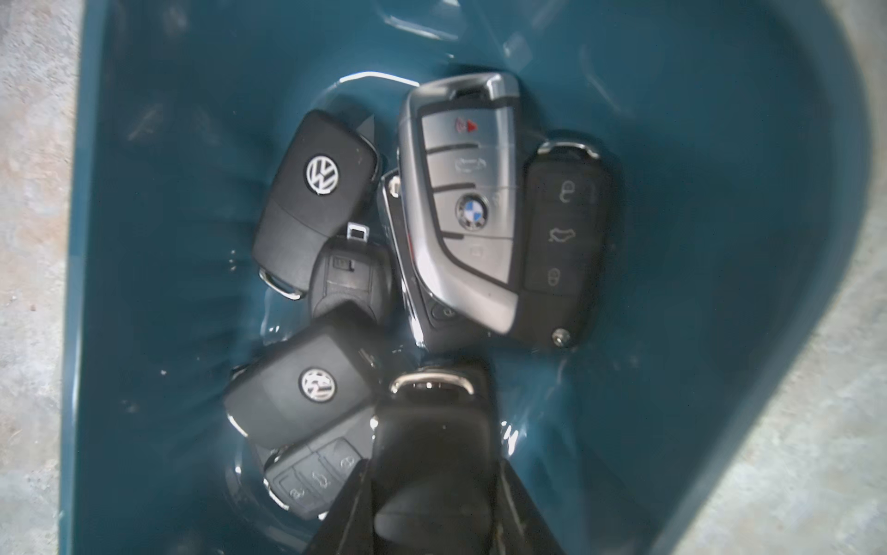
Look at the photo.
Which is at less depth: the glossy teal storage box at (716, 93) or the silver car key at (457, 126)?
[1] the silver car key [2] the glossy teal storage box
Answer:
2
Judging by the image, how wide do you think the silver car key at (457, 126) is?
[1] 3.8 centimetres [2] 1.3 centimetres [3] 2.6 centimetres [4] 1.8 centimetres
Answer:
1
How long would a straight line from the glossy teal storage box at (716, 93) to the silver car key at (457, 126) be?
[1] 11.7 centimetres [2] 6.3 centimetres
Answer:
2
